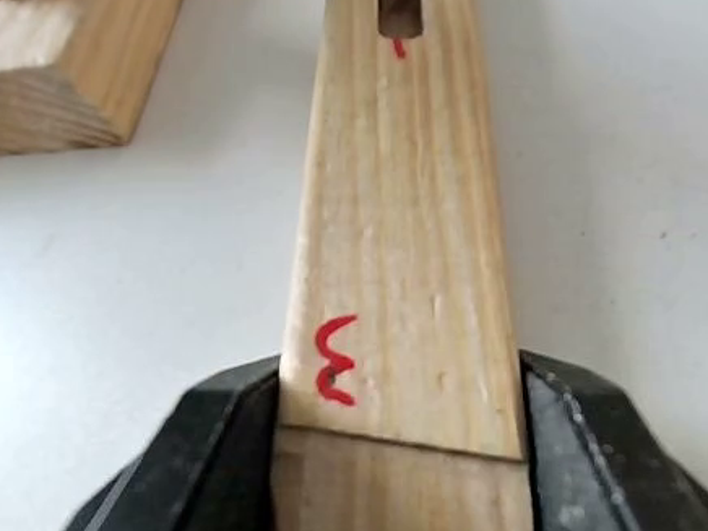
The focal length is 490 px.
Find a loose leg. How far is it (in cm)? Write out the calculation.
Position in the image: (405, 237)
Edges: (289, 305), (507, 302)
Apparent size = √((507 − 289)² + (305 − 302)²) = 218 px
True size ≈ 3.9 cm
Depth = focal length × true size / apparent size = 490 × 3.9 / 218 = 8.8 cm
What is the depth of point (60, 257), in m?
0.124
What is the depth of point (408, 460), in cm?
7.6
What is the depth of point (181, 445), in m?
0.064
